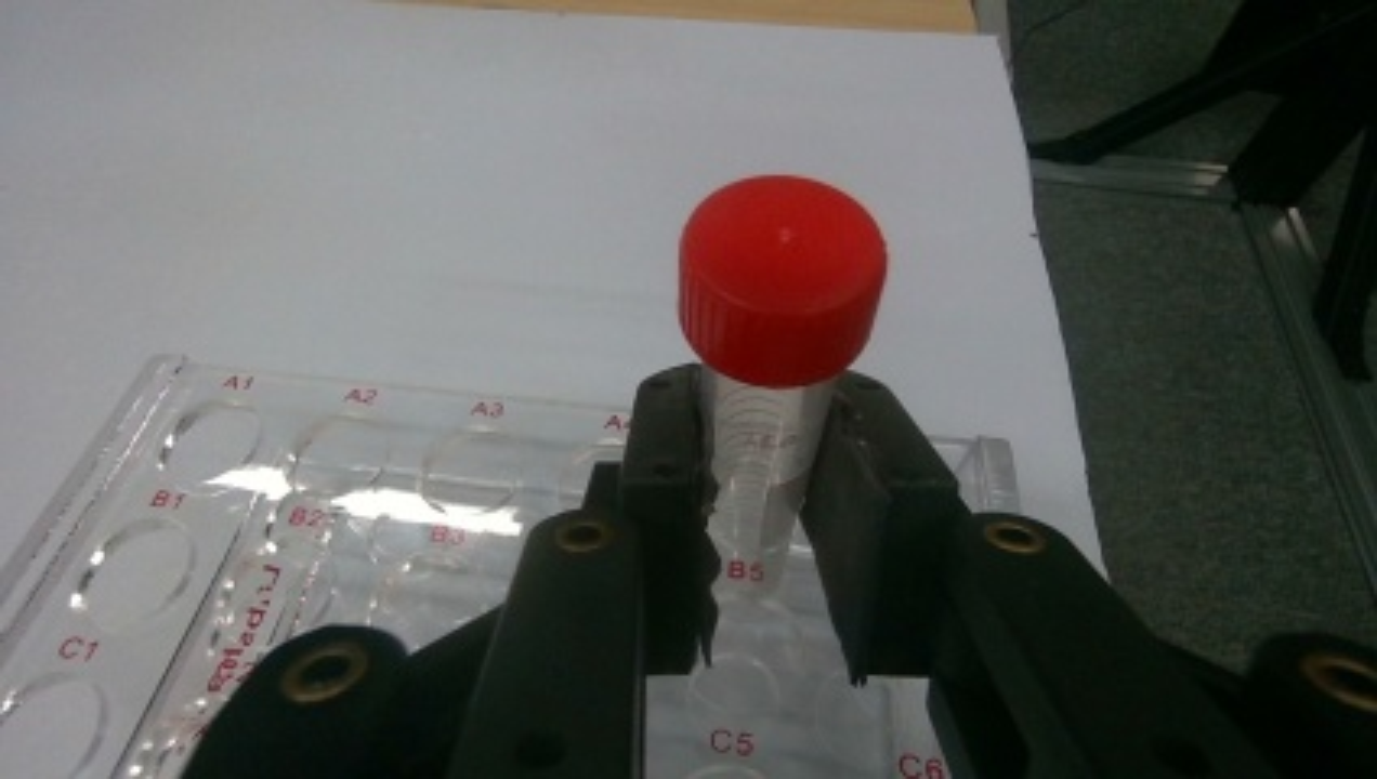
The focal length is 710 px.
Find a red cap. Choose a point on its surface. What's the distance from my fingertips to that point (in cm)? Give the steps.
Where the fingertips would meet: at (743, 430), depth ≈ 11.2 cm
Red cap: at (781, 248), depth ≈ 6.1 cm
Forward = object depth - fingertip depth = 6.1 - 11.2 = -5.1 cm
Right of the fingertips ≈ -0.1 cm
Down from the fingertips ≈ -1.9 cm
Distance = sqrt(forward^2 + right^2 + down^2) = sqrt((-5.1)^2 + (-0.1)^2 + (-1.9)^2) = 5.4 cm
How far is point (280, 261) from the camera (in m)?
0.244
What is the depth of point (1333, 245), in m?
0.957
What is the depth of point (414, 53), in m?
0.313
